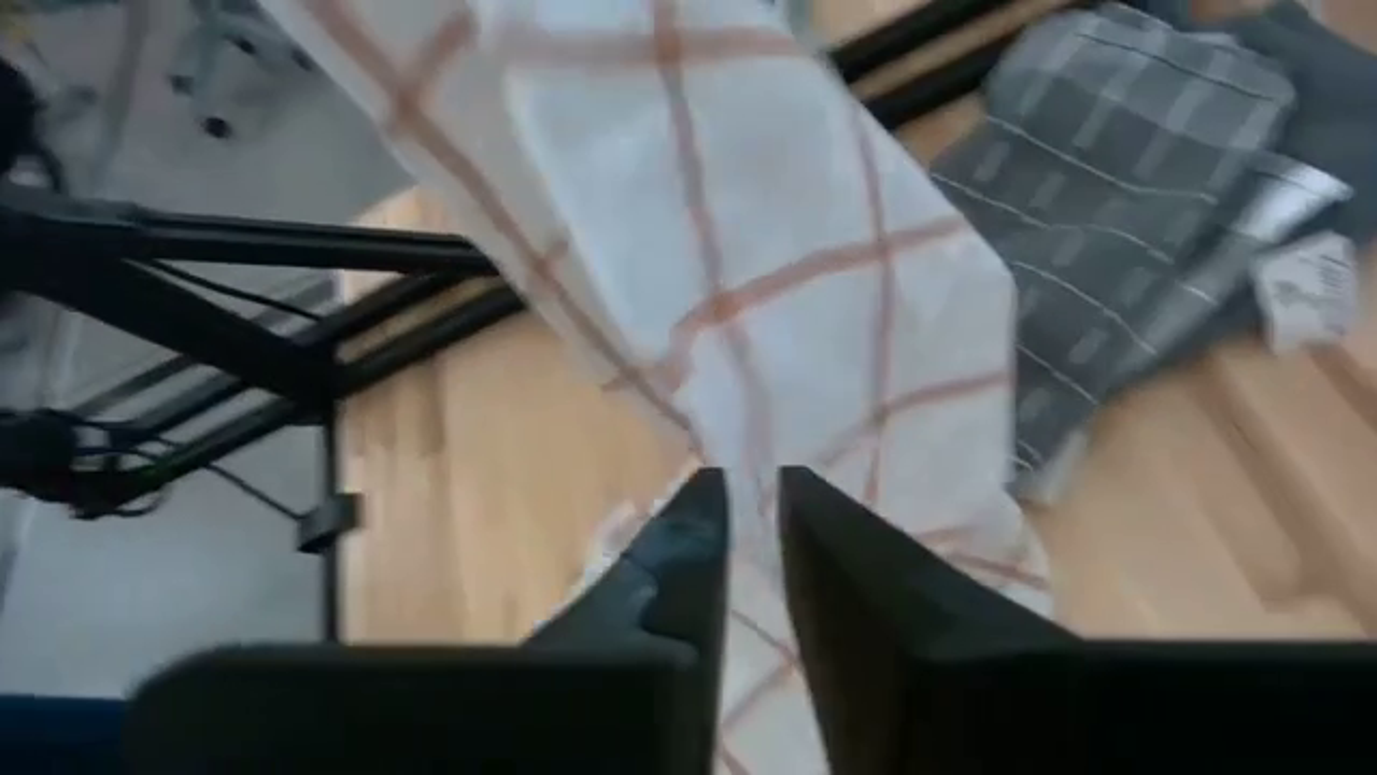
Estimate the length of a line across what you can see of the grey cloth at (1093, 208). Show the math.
Actual size ≈ 14.6 cm
Edge pixels: (986, 88), (1192, 320)
Apparent size = √((1192 - 986)² + (320 - 88)²) = 310 px
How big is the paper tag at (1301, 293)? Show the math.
Actual size ≈ 4.4 cm
Edge pixels: (1260, 302), (1357, 281)
Apparent size = √((1357 - 1260)² + (302 - 281)²) = 99 px
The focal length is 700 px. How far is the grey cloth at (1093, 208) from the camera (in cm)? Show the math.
Distance = focal length × actual size / apparent size = 700 × 14.6 / 310 = 33.0 cm
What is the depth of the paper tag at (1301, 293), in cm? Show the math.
Distance = focal length × actual size / apparent size = 700 × 4.4 / 99 = 31.1 cm
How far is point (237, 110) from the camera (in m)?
2.16
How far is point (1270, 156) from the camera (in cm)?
31.5
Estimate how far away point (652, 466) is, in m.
0.42
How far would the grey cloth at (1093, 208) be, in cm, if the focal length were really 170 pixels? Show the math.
Distance = focal length × actual size / apparent size = 170 × 14.6 / 310 = 8.0 cm
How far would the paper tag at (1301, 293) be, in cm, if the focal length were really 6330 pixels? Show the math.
Distance = focal length × actual size / apparent size = 6330 × 4.4 / 99 = 281.3 cm
